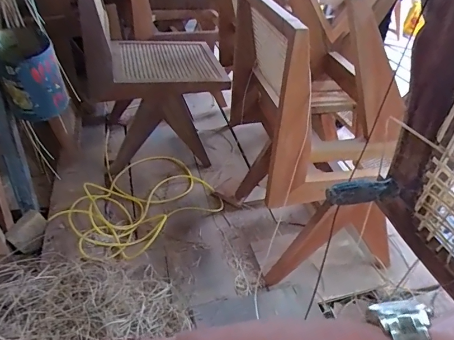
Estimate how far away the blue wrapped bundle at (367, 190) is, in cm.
40.9
